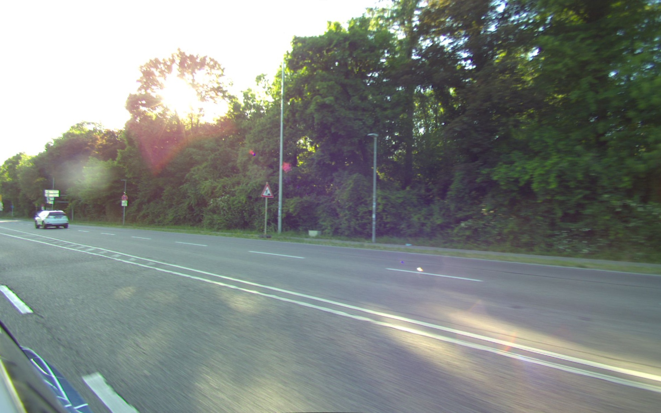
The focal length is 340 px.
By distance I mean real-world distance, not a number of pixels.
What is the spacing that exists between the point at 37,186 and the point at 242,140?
55.9 metres

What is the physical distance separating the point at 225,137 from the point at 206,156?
5.05m

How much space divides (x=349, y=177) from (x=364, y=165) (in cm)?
340

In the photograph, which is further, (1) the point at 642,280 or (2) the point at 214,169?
(2) the point at 214,169

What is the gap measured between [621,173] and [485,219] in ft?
15.5

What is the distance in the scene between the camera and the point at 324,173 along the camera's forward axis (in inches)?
866

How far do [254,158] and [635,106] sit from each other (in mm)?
23136

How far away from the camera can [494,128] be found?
14.5 metres

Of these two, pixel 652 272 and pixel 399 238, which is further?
pixel 399 238

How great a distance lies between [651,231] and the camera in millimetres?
10931

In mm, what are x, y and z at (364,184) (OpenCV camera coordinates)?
(2180, -1135, 19041)

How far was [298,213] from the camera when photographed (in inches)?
873

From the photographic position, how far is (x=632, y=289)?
20.5 ft

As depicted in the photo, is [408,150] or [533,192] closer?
[533,192]

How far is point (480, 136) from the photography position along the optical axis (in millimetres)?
14559

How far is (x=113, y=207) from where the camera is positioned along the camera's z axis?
48.2 metres

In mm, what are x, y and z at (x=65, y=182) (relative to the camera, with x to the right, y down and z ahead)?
(-47351, -4039, 62608)

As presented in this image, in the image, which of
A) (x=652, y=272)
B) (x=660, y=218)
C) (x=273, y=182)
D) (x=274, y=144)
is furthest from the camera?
(x=274, y=144)

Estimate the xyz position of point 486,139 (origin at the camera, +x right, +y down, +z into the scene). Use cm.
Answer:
(676, -269, 1442)

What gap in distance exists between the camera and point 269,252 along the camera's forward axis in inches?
506

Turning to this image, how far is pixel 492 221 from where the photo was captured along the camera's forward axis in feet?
47.4

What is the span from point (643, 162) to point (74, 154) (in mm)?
80993

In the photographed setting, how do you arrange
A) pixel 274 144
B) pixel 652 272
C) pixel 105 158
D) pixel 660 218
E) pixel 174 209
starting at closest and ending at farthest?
pixel 652 272 < pixel 660 218 < pixel 274 144 < pixel 174 209 < pixel 105 158
